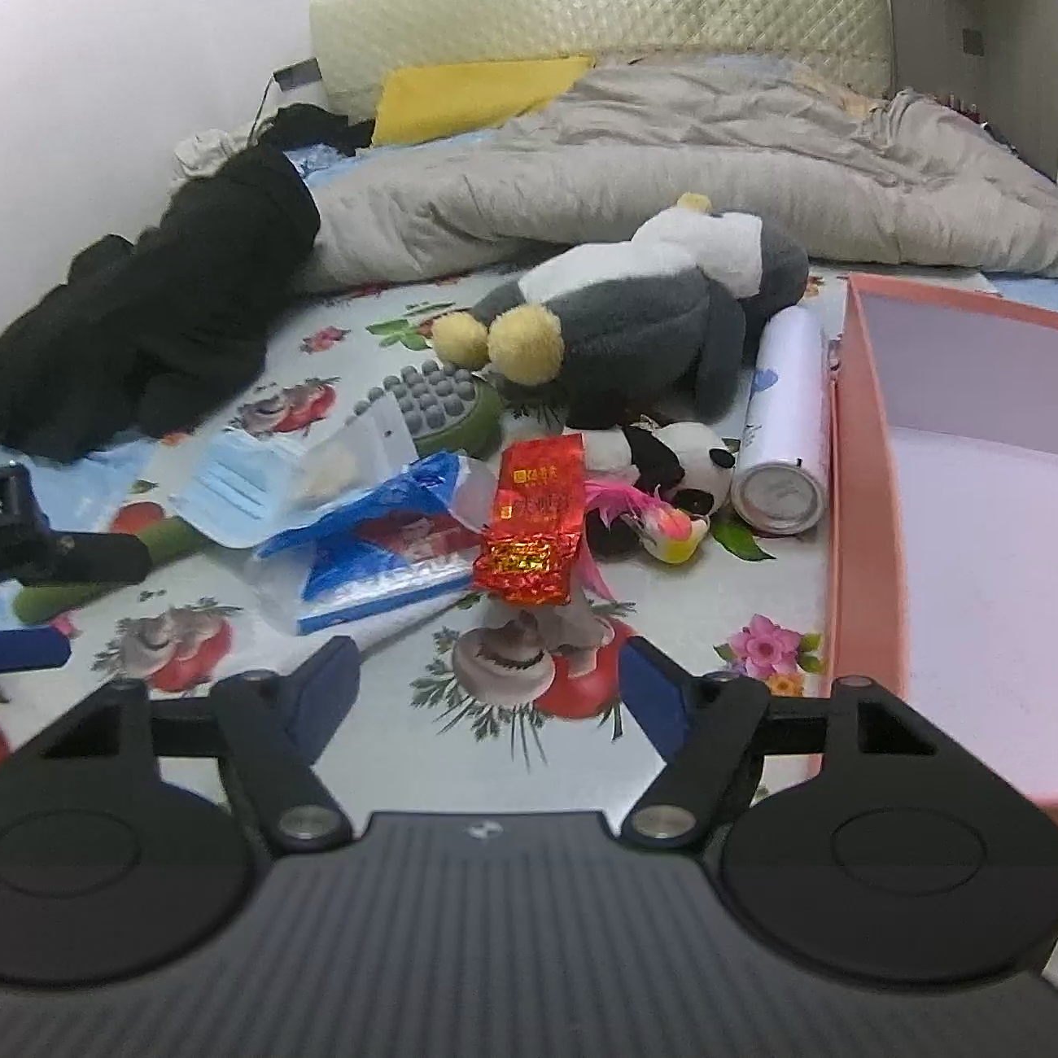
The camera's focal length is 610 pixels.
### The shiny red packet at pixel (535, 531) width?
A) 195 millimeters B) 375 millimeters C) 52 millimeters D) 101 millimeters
C) 52 millimeters

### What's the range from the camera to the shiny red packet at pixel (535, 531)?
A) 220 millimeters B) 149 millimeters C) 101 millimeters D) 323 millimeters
D) 323 millimeters

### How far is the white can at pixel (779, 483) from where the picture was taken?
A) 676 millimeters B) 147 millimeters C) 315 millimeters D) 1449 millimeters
C) 315 millimeters

